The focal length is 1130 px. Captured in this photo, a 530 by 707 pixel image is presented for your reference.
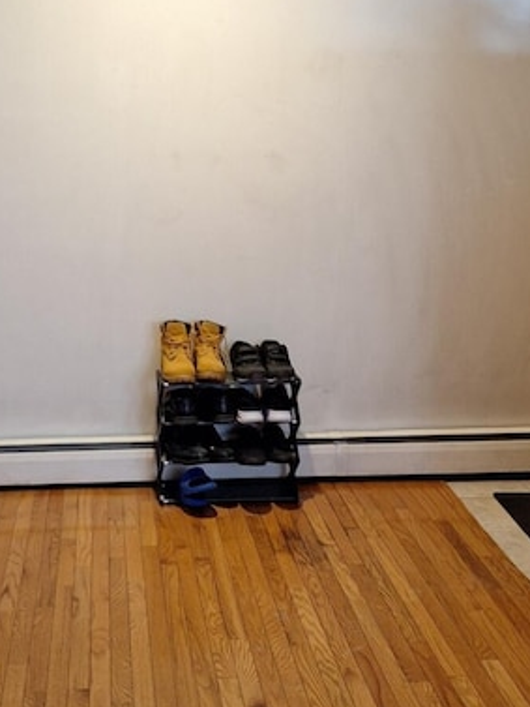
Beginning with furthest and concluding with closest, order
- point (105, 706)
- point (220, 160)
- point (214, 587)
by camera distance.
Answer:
point (220, 160), point (214, 587), point (105, 706)

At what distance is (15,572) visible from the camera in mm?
3466

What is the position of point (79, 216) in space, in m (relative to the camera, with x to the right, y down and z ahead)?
(-0.67, -0.49, 4.00)

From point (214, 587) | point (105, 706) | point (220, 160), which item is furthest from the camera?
point (220, 160)

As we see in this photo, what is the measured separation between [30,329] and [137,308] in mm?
397

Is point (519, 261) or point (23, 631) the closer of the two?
point (23, 631)

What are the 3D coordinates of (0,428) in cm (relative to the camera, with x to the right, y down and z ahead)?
(-98, 28, 413)

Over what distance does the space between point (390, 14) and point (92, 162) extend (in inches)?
47.2

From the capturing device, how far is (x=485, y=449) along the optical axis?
4345 mm

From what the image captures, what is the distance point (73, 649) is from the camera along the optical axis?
3.03 m

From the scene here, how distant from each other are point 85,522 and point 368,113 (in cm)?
177

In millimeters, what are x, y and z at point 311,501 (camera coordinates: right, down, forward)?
(164, 532, 4129)

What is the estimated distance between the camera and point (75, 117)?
3915 millimetres

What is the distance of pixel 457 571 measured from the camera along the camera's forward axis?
3603mm

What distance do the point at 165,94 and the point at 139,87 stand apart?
0.32ft

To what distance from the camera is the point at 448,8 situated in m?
4.08

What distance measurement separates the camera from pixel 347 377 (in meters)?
4.32

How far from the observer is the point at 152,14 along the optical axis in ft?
12.8

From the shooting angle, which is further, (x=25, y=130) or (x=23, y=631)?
(x=25, y=130)

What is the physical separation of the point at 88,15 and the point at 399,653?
2330 mm

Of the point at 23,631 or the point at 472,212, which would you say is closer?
the point at 23,631

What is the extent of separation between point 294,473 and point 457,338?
0.82 m

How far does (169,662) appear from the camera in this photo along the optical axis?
2.99 meters
